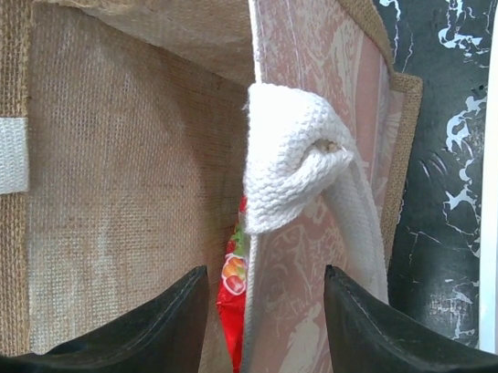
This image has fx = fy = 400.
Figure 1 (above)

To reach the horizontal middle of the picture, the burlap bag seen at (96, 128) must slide right.
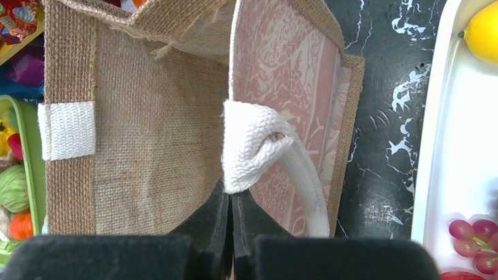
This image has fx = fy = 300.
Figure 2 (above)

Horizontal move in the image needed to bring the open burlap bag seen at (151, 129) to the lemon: right.
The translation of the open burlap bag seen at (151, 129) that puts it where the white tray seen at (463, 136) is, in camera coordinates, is 26.8 cm to the right, 0.2 cm down and 7.5 cm forward.
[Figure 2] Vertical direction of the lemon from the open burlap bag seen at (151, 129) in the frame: up
